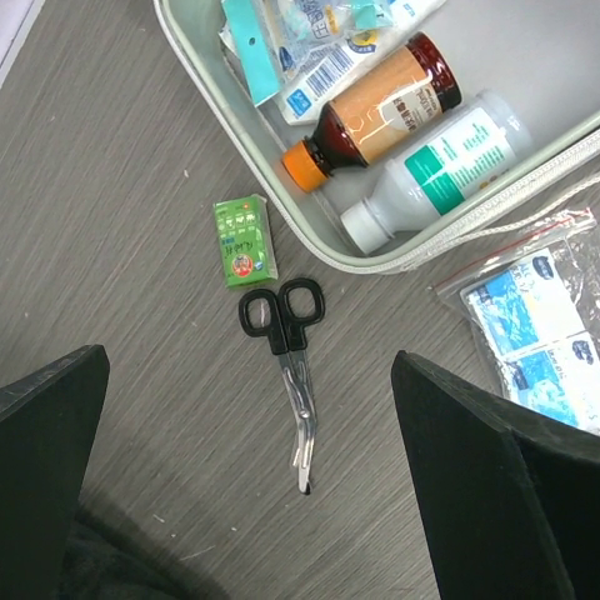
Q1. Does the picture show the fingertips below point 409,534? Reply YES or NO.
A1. NO

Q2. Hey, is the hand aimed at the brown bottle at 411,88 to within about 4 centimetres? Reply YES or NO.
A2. NO

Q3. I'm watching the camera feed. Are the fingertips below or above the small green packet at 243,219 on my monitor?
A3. below

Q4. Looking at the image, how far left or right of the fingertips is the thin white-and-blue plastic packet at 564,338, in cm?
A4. right by 17.2 centimetres

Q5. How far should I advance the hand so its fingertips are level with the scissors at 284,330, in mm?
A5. 118 millimetres

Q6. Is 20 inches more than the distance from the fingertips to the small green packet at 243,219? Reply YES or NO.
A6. YES

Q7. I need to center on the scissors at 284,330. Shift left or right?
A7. right

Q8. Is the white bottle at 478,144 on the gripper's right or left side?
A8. right

